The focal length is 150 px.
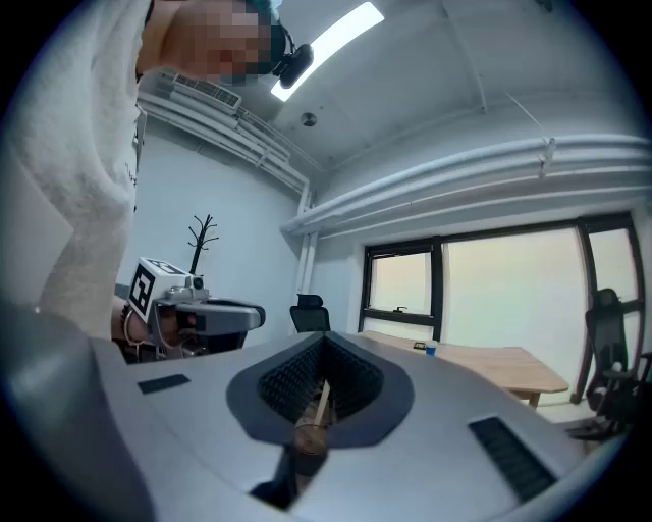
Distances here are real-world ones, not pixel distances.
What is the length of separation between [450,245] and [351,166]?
5.912 feet

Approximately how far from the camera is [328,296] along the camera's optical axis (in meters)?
2.031

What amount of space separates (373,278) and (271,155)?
2.170 metres

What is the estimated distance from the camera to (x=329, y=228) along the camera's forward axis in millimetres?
2258

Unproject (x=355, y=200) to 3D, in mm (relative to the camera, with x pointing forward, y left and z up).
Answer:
(1430, -300, 555)

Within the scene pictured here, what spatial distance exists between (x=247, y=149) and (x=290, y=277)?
6.661ft

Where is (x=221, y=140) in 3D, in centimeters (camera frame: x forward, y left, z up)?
(148.0, 131.4, 150.8)

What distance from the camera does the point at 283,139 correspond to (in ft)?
6.089

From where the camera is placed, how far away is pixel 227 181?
184.5 cm

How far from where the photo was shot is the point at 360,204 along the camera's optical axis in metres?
1.566

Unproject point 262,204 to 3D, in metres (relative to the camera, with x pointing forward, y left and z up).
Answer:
(2.221, 0.950, 0.820)

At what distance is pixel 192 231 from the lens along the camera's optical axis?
4.928 feet

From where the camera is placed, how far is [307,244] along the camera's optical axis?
2313mm

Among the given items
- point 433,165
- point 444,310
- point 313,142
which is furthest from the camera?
point 313,142

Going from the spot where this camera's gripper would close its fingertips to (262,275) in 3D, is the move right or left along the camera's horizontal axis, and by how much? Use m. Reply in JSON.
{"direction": "left", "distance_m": 0.894}

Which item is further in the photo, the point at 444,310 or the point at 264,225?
the point at 264,225

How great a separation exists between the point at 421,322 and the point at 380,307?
20.99 inches

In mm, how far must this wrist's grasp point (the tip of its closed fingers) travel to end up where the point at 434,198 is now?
1643

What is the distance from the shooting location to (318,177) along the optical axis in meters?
2.620

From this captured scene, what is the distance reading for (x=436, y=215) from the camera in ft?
4.202

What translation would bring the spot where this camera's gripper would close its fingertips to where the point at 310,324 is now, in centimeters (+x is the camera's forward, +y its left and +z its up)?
(138.7, 13.3, -62.9)

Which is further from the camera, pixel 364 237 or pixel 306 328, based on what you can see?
pixel 364 237

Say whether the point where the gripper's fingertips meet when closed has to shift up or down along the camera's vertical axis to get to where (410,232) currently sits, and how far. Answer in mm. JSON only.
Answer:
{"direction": "up", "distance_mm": 313}

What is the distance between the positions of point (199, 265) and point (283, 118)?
2.283 m

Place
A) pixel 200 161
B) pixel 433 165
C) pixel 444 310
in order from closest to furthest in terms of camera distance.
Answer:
1. pixel 433 165
2. pixel 444 310
3. pixel 200 161

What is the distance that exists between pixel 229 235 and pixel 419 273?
94.14 inches

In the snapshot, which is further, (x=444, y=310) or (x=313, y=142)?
(x=313, y=142)
